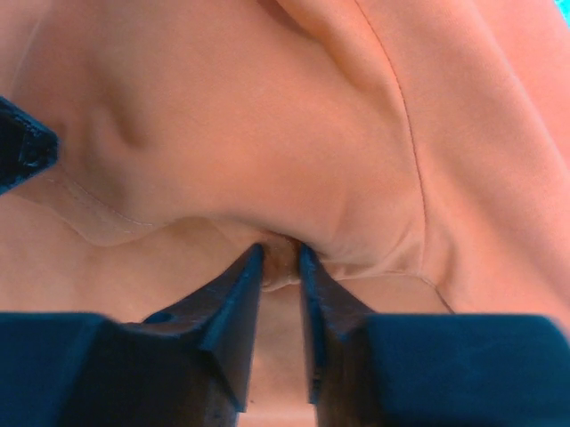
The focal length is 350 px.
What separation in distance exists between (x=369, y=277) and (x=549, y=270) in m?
0.075

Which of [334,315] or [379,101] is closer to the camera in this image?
[334,315]

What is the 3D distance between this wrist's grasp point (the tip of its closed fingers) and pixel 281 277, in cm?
1.0

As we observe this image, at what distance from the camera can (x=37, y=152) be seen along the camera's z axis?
11.0 centimetres

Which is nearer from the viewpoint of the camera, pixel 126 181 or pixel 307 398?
pixel 126 181

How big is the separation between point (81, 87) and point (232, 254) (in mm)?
85

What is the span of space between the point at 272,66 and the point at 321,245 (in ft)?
0.228

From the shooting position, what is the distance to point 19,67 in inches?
4.99

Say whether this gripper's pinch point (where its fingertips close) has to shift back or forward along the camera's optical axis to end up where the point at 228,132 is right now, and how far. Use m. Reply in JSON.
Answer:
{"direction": "back", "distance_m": 0.018}

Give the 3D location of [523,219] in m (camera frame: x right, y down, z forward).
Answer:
(0.091, 0.003, 0.136)

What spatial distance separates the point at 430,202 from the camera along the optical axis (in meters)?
0.136

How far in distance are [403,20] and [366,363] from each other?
0.398 feet

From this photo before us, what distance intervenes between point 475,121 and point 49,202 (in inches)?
6.48

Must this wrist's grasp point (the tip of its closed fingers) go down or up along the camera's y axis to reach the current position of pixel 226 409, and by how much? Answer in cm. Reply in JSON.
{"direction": "down", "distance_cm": 2.8}

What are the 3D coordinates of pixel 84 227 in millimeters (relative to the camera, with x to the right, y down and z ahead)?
(-82, 6, 137)

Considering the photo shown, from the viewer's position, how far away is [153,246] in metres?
0.146

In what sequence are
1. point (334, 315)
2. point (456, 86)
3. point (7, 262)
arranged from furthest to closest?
point (7, 262) > point (456, 86) > point (334, 315)

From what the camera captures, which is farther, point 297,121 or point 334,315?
point 297,121

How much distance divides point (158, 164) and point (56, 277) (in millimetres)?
73

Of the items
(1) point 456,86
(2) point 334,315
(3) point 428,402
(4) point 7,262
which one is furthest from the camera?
(4) point 7,262

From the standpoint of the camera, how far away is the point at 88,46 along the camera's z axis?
0.406 ft

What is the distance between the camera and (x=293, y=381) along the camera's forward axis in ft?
0.552

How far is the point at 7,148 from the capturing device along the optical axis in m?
0.099

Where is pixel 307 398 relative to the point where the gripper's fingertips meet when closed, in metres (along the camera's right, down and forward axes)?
(0.013, 0.072, 0.018)

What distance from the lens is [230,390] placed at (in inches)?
3.28

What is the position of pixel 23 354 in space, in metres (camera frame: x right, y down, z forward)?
(-0.025, 0.013, 0.032)

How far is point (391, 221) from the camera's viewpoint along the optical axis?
0.439 ft
